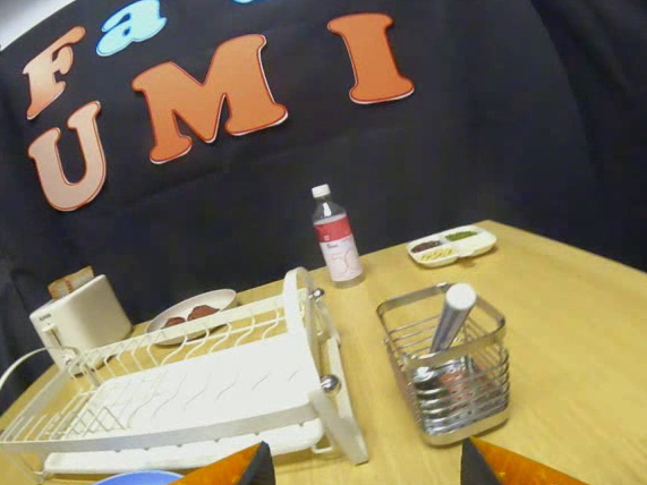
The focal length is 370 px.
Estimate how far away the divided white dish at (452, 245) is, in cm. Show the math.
Physical size: about 15.0 cm
Edge pixels: (411, 258), (493, 234)
Size in the image = sqrt((493 - 411)^2 + (258 - 234)^2) = 85 px
Depth = focal length * physical size / size in the image = 370 * 15.0 / 85 = 65.3 cm
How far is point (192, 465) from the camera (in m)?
0.26
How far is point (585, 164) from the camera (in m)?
0.76
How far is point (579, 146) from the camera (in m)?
0.74
